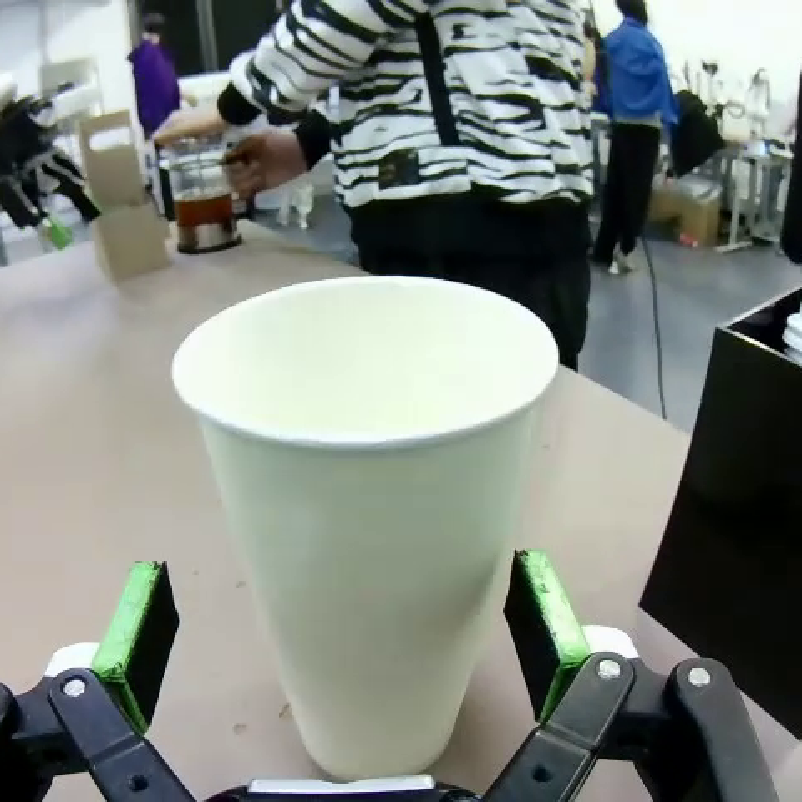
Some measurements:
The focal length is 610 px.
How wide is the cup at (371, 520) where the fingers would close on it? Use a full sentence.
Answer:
The width of the cup at (371, 520) is 70 millimetres.
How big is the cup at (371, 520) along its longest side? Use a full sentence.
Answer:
The longest measurement of the cup at (371, 520) is around 121 millimetres.
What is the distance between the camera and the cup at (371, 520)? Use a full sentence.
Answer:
Measured from the camera, the cup at (371, 520) is 115 millimetres away.
